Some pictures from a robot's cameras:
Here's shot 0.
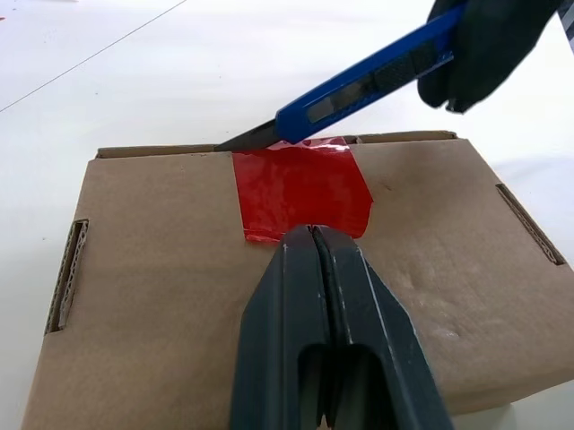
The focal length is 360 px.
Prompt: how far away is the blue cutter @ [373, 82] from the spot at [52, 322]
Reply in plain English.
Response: Estimated: 12.5 centimetres.

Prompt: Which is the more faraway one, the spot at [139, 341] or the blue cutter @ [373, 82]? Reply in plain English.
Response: The blue cutter @ [373, 82] is the more distant one.

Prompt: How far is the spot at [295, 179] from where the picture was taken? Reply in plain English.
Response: About 12.8 centimetres from the camera.

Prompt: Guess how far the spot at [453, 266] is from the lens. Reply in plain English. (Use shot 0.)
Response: It's roughly 10.6 centimetres from the lens.

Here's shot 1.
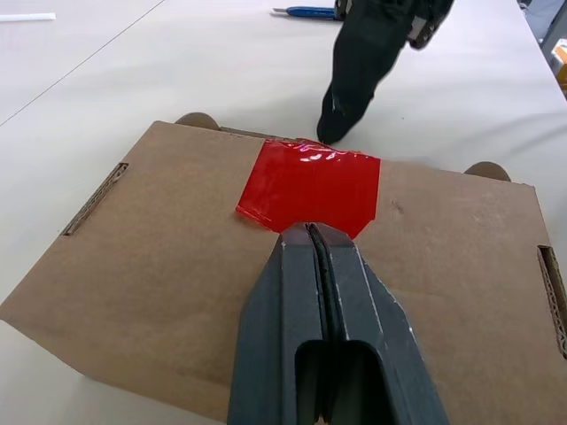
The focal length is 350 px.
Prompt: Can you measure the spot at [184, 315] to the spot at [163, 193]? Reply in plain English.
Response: Close to 4.9 centimetres.

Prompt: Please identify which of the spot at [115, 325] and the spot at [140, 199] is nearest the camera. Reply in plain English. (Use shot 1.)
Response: The spot at [115, 325], by the look of it.

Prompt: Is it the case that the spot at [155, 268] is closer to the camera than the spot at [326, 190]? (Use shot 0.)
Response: Yes

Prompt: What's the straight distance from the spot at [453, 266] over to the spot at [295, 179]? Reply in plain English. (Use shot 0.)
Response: Close to 5.9 centimetres.

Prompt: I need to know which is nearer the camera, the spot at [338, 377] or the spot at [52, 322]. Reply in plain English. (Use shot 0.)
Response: The spot at [338, 377] is nearer.

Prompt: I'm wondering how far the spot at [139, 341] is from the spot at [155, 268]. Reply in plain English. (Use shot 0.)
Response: I'd say 2.1 centimetres.

